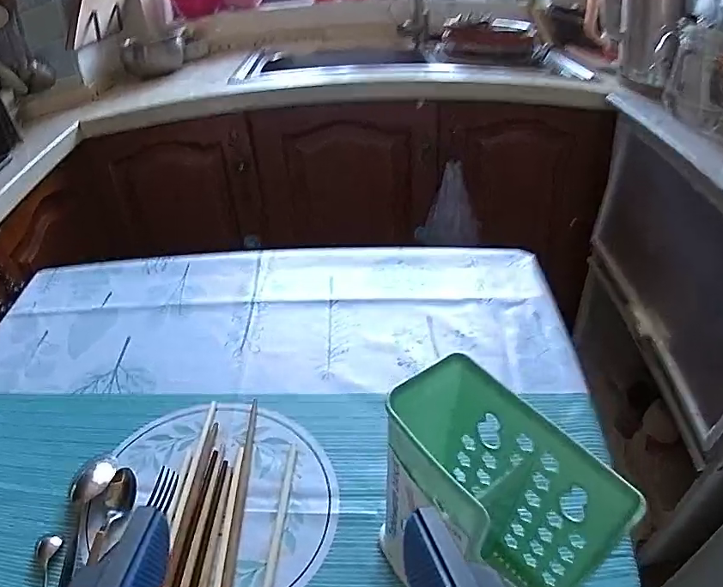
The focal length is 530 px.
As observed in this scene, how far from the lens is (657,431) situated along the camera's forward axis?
0.896 metres

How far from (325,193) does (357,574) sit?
827mm

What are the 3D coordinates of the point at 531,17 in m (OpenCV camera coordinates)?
(0.499, -0.792, 1.292)

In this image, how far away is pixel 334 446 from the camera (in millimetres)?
399

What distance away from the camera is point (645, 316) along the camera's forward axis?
0.846 metres

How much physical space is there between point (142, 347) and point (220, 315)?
8.9 centimetres

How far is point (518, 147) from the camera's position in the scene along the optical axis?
0.994 meters

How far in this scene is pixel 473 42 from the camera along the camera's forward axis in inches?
42.18

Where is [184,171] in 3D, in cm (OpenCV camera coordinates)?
(-34.2, -25.2, 98.7)

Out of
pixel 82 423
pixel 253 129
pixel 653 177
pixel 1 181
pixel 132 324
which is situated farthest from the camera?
pixel 253 129

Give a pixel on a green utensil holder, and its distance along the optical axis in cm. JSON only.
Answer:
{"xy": [508, 486], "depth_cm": 26.4}

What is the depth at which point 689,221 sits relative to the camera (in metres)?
0.717

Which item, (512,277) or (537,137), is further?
(537,137)

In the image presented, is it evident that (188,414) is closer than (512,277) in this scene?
Yes

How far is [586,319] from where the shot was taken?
1.164 metres

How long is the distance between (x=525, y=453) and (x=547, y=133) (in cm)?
87.6

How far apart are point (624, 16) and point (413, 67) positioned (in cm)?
47.9

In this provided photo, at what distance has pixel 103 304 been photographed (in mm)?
566
